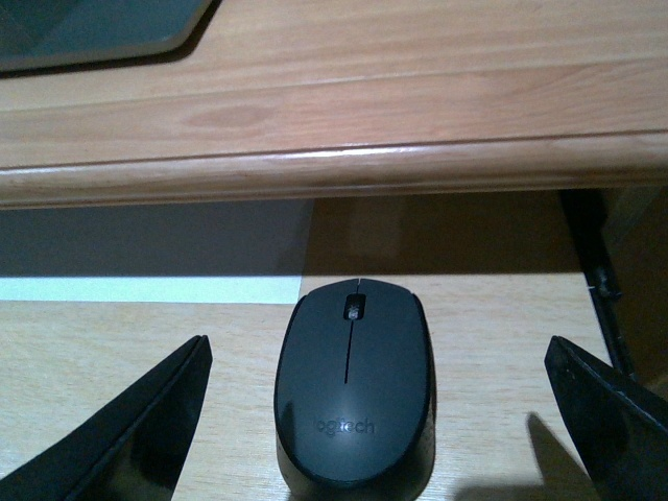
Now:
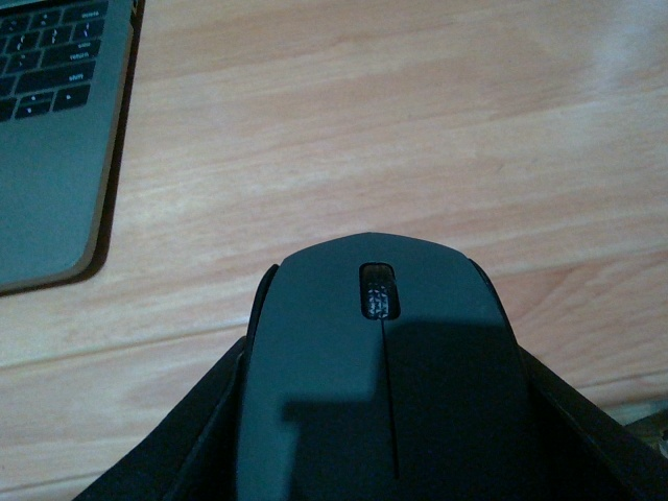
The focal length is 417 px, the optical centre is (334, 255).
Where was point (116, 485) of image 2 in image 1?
on the gripper
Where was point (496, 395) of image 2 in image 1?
on the gripper
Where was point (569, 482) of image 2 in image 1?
on the gripper
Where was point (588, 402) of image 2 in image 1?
on the gripper
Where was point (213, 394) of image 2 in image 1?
on the gripper
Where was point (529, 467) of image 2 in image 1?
on the gripper
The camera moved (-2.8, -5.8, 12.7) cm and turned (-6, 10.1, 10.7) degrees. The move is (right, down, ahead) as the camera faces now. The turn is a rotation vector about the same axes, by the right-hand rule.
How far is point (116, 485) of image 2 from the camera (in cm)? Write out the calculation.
In image 1: it moves with the camera, so can't triangulate
Depth by eye ≈ 5.8 cm
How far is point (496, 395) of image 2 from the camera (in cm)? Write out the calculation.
In image 1: it moves with the camera, so can't triangulate
Depth by eye ≈ 7.5 cm
